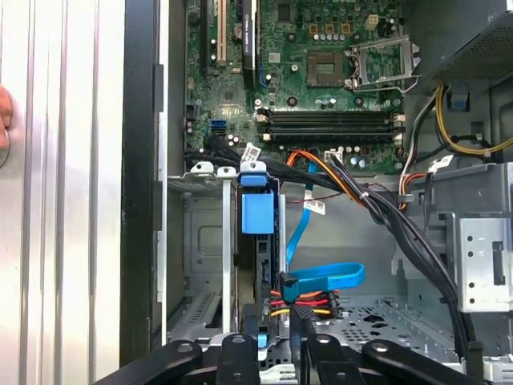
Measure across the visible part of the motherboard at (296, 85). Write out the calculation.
True span ≈ 23.5 cm
Endpoints: (187, 83), (399, 87)
Apparent span = √((399 − 187)² + (87 − 83)²) = 212 px
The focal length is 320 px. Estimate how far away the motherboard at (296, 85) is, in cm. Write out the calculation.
Depth = focal length × true span / apparent span = 320 × 23.5 / 212 = 35.5 cm
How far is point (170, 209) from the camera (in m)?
0.302
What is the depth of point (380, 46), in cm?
34.6
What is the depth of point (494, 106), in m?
0.362
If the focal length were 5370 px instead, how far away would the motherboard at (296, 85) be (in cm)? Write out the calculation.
Depth = focal length × true span / apparent span = 5370 × 23.5 / 212 = 595.3 cm
